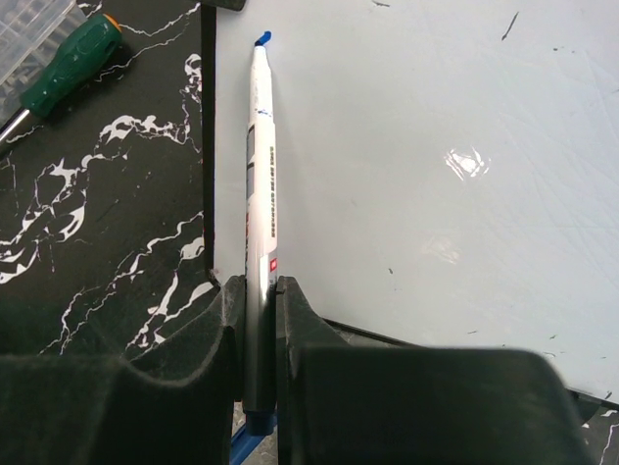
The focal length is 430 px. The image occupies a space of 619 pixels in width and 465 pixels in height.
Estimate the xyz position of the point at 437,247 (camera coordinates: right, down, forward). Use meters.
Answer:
(0.059, 0.007, 0.199)

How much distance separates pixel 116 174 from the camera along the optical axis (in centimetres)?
29.5

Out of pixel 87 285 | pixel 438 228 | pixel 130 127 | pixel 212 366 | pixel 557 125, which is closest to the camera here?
pixel 212 366

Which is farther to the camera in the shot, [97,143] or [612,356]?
[97,143]

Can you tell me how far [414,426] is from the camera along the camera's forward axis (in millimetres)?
31

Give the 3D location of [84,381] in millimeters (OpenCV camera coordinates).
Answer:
(-17, 11, 31)

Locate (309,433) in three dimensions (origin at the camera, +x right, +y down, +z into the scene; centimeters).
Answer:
(0.0, 1.4, 3.0)

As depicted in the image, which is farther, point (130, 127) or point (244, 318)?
point (130, 127)

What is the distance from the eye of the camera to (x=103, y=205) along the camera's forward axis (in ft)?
0.952

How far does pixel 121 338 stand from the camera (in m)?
0.275

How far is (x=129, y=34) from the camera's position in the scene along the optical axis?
0.314 metres

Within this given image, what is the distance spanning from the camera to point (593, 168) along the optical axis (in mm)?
157

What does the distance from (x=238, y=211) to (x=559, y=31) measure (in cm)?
14.6

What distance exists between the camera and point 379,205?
7.47 inches

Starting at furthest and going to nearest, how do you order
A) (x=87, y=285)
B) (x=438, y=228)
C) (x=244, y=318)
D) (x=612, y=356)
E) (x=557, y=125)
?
(x=87, y=285) → (x=612, y=356) → (x=438, y=228) → (x=557, y=125) → (x=244, y=318)

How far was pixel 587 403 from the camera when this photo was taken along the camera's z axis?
242mm

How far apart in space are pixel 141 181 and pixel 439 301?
0.694 feet

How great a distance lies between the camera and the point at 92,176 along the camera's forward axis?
29.4cm

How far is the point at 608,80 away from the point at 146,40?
11.65 inches

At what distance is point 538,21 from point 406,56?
0.125 feet

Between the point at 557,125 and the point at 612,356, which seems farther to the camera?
the point at 612,356

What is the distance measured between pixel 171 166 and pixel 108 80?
85mm

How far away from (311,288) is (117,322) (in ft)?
0.452
